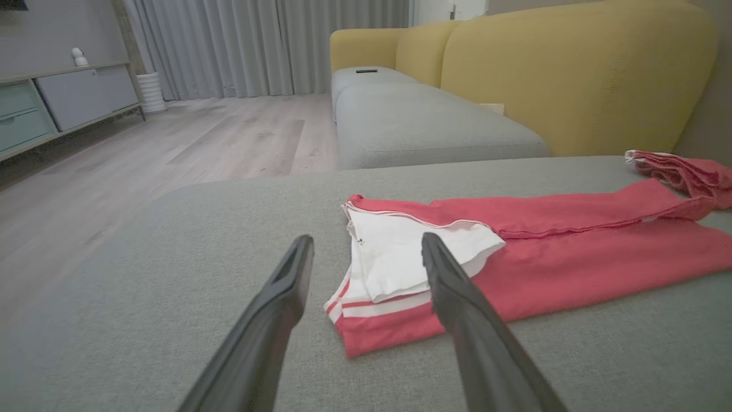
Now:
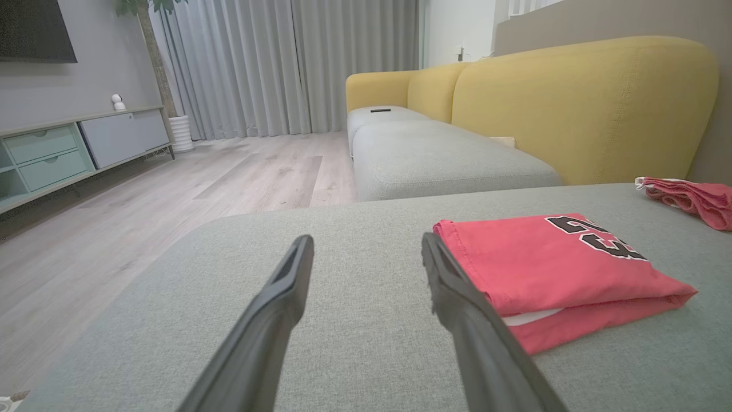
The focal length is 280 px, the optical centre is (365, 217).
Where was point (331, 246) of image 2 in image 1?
[304, 219]
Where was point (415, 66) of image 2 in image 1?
[404, 23]
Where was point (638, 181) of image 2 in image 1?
[628, 154]
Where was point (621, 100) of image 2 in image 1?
[617, 67]
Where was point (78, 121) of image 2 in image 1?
[33, 78]
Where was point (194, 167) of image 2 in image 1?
[166, 130]
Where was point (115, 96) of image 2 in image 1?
[76, 50]
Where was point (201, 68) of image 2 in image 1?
[170, 19]
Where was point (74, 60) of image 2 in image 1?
[24, 8]
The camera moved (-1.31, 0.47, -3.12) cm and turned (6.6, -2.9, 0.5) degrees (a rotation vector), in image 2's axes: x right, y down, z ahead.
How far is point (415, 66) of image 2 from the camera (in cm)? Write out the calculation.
In image 1: (404, 23)
Lens distortion: small
Corrected for the turn = (404, 23) rotated by (-6.6, 2.9, -0.5) degrees = (414, 66)
Parallax in x = 414 - 415 = -1 px, too small to triangulate
Depth: about 359.2 cm
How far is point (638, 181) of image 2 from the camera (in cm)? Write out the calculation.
In image 1: (628, 154)
Lens distortion: too large to triangulate
Depth: about 48.3 cm
